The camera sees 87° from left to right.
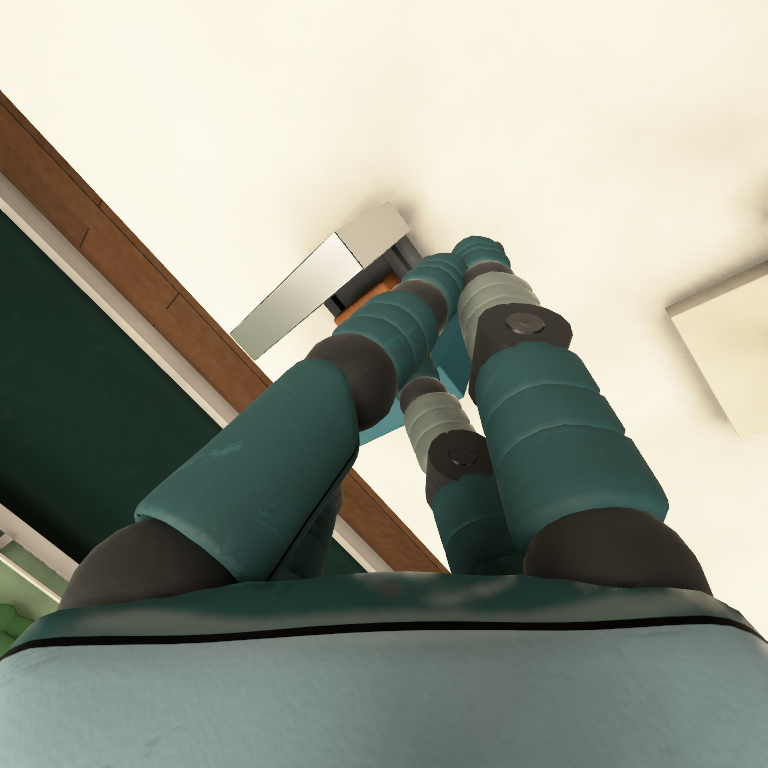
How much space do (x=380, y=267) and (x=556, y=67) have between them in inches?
10.03

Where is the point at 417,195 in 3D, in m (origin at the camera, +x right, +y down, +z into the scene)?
(0.039, -0.220, 0.467)

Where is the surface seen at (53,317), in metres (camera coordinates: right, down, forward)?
(-1.407, -0.283, 1.702)

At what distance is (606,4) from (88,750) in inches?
20.03

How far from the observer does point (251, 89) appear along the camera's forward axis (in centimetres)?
46.4

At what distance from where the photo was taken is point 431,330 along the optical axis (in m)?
0.09

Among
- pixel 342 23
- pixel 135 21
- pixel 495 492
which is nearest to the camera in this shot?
pixel 495 492

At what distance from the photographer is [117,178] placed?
1.933 ft

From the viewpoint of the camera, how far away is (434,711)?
28mm

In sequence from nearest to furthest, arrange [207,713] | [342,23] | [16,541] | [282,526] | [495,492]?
[207,713]
[282,526]
[495,492]
[342,23]
[16,541]

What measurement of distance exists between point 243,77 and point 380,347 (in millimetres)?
542

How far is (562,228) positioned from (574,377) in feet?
1.45

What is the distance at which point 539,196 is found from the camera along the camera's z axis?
42.8 centimetres

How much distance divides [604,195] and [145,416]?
6.363 ft

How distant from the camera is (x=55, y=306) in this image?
1726 millimetres

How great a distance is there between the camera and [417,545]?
2.18m

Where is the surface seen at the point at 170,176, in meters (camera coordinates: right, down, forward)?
(-0.298, -0.290, 0.559)

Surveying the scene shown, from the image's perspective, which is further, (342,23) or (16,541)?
(16,541)

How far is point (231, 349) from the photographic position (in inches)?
72.30

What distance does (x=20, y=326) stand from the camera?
5.258 feet

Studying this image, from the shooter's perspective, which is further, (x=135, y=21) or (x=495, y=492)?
(x=135, y=21)

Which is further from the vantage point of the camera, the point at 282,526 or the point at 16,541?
the point at 16,541

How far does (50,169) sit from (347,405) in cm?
223.8
